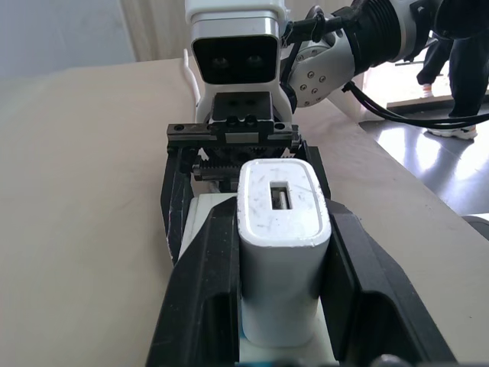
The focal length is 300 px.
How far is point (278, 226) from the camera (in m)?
0.072
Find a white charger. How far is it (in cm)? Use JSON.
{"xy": [284, 225], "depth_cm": 7.2}
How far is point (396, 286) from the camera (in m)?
0.062
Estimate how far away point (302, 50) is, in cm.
23.6
